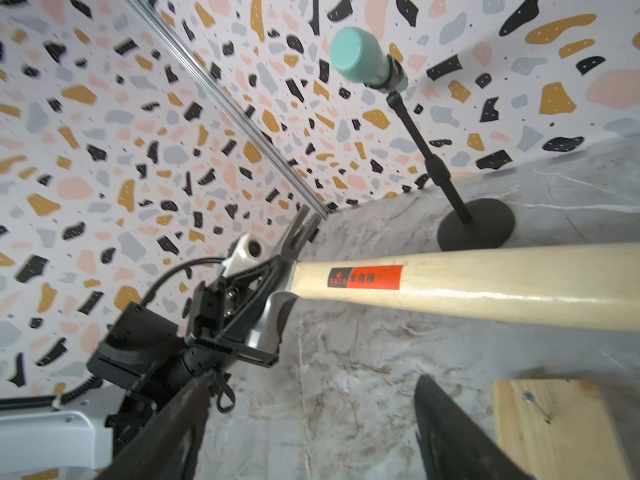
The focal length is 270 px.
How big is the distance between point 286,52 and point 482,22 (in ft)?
1.21

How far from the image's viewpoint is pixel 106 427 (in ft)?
0.84

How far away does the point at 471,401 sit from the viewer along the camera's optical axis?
1.032ft

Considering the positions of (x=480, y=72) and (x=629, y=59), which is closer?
(x=629, y=59)

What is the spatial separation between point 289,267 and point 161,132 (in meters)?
0.67

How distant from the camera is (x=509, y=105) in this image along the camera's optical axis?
45.2cm

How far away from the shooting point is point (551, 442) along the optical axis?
0.739ft

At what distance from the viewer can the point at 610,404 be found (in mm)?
244

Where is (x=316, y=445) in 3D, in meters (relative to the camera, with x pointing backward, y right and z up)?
(-0.409, -0.007, -0.289)

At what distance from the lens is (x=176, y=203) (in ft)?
2.33

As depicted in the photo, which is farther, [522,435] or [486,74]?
[486,74]

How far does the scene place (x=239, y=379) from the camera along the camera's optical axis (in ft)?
2.16

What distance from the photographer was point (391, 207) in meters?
0.68

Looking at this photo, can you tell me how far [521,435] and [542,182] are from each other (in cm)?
35.3

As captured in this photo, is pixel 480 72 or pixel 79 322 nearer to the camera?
pixel 480 72

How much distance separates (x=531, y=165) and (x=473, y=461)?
557 millimetres

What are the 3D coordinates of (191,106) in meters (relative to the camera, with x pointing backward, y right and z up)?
(-0.736, -0.361, 0.347)

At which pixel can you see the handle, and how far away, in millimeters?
[515, 283], 115 millimeters
